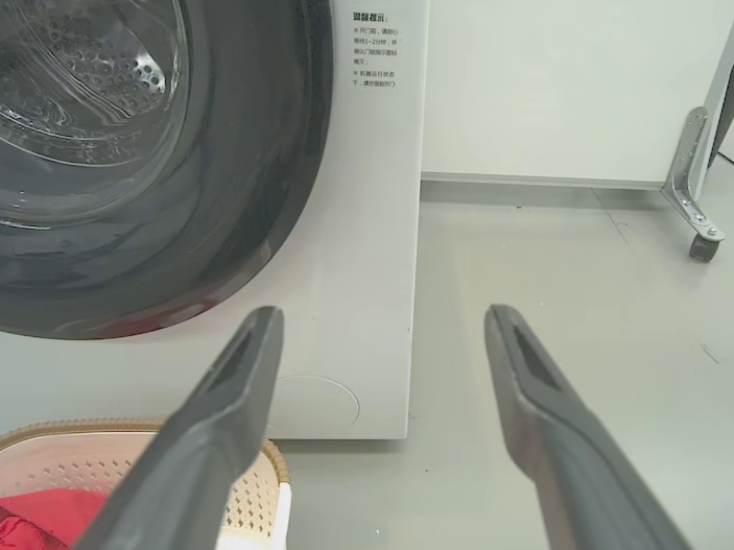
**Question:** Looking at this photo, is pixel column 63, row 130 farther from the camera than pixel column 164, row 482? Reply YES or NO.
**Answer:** YES

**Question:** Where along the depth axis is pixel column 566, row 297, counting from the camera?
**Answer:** It's about 85.8 centimeters away.

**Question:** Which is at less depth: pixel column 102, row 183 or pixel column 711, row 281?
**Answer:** I'd say pixel column 102, row 183.

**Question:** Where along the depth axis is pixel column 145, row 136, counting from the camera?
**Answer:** About 41.8 centimeters.

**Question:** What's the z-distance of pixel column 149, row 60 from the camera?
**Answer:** 40.6 centimeters, roughly.

